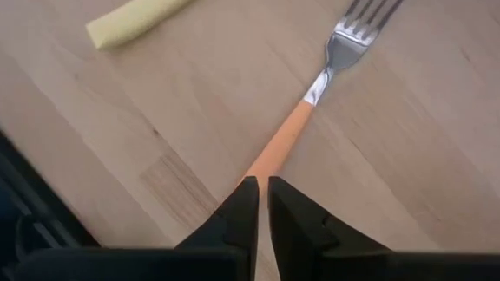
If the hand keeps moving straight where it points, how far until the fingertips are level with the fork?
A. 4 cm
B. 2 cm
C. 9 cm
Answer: C. 9 cm
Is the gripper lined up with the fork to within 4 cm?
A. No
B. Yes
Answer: A. No
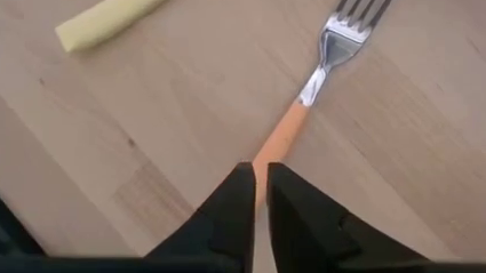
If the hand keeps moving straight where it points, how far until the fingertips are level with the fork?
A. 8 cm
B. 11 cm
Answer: B. 11 cm
